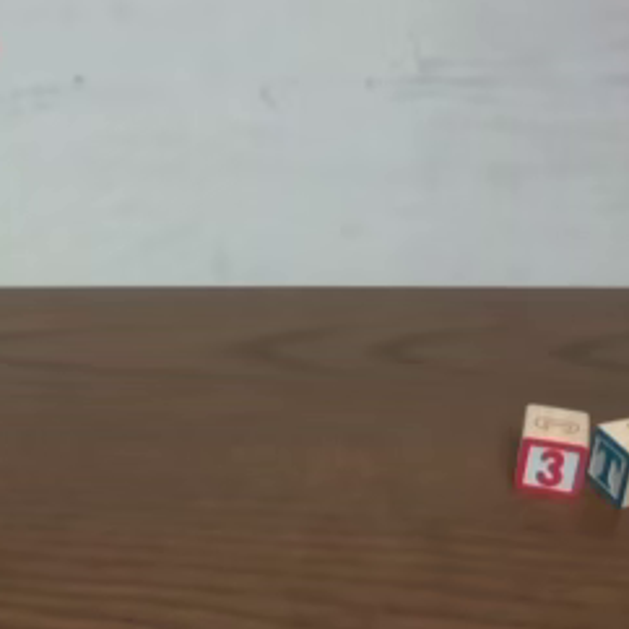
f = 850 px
For my lab report, what is the width of the ball block at pixel [554, 427]? Spell it out.
Answer: Three centimetres.
Along the viewing direction, how far away is the ball block at pixel [554, 427]? Spell it out.
Answer: Thirty-nine centimetres.
